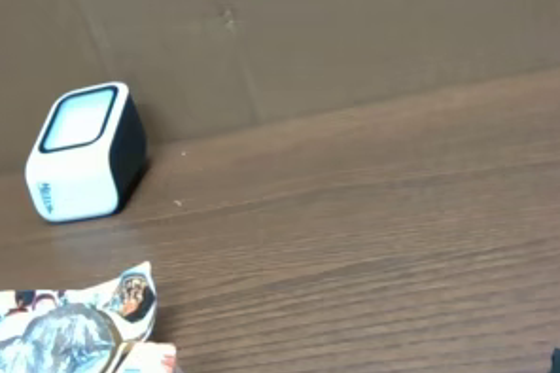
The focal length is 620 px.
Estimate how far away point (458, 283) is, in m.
0.365
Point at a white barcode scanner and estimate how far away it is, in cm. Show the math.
Position in the image: (84, 171)
Edge pixels: (26, 165), (145, 141)
Size in the image = sqrt((145 - 26)^2 + (165 - 141)^2) = 121 px
Physical size ≈ 11.7 cm
Depth = focal length * physical size / size in the image = 620 * 11.7 / 121 = 60.0 cm
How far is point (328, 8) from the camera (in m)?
0.596
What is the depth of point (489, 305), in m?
0.341
